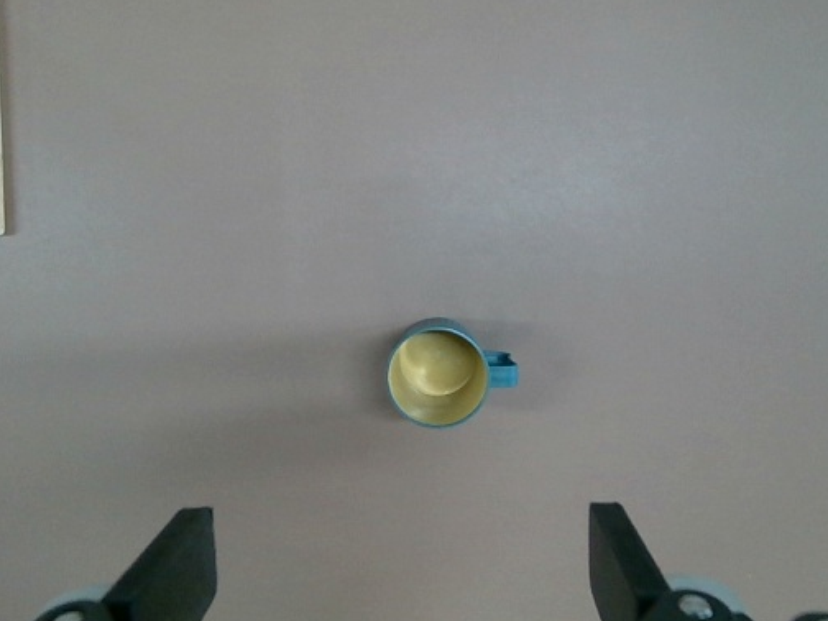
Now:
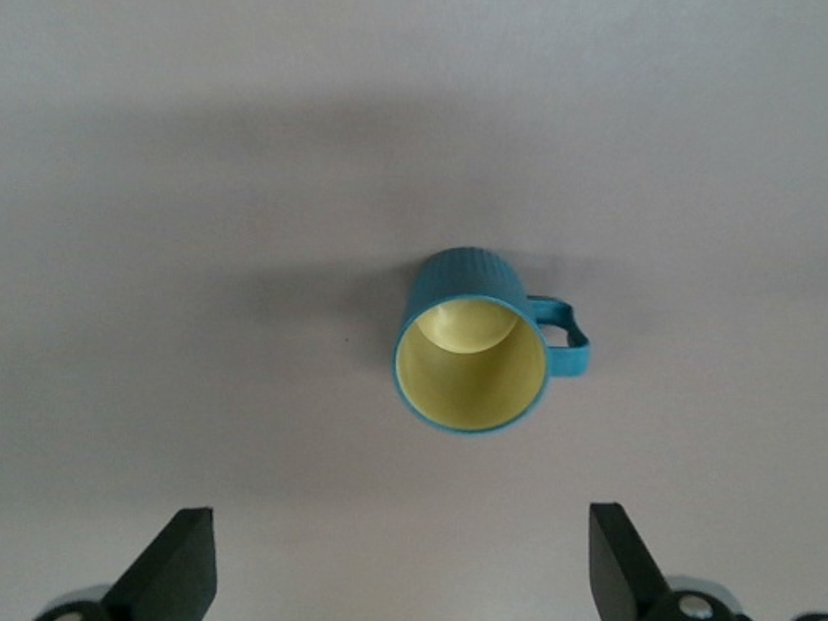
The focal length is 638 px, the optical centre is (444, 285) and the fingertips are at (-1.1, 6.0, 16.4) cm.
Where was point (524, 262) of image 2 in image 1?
[476, 326]
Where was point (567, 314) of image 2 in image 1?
[506, 358]
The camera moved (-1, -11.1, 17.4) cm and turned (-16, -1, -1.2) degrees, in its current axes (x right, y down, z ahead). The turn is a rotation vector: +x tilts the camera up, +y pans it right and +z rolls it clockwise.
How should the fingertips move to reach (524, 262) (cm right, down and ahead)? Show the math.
In image 1: (476, 326)
Lens distortion: small
Corrected for the turn = (476, 326) rotated by (16, 1, 1.2) degrees = (489, 146)
Parallax in y = 146 - 262 = -116 px
Pixels from centre = 146 - 285 = -139 px
Depth = (focal length * move down - pixels from centre * move ahead) / parallax = (638 * (-11.1) - (-139) * 17.4) / (-116) = (-7081.8 - (-2418.6)) / (-116) = -4663.2 / (-116) = 40.2 cm
Right of the camera = (x - centre x) * depth / focal length = (524 - 444) * 40.2 / 638 = 5.0 cm
Down from the camera = (y - centre y) * depth / focal length = (262 - 285) * 40.2 / 638 = -1.4 cm
From the fingertips = (right, down, depth) - fingertips = (5.0, -1.4, 40.2) - (-1.1, 6.0, 16.4) = (6.1, -7.4, 23.8) cm
If I closed now, would that point be between the fingertips? no
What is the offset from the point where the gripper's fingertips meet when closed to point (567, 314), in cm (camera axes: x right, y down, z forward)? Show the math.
In image 1: (506, 358)
Lens distortion: small
Corrected for the turn = (506, 358) rotated by (16, 1, 1.2) degrees = (518, 180)
Parallax in y = 180 - 314 = -134 px
Pixels from centre = 180 - 285 = -105 px
Depth = (focal length * move down - pixels from centre * move ahead) / parallax = (638 * (-11.1) - (-105) * 17.4) / (-134) = (-7081.8 - (-1827)) / (-134) = -5254.8 / (-134) = 39.2 cm
Right of the camera = (x - centre x) * depth / focal length = (567 - 444) * 39.2 / 638 = 7.6 cm
Down from the camera = (y - centre y) * depth / focal length = (314 - 285) * 39.2 / 638 = 1.8 cm
From the fingertips = (right, down, depth) - fingertips = (7.6, 1.8, 39.2) - (-1.1, 6.0, 16.4) = (8.7, -4.2, 22.8) cm
If I closed now, would that point be between the fingertips? no
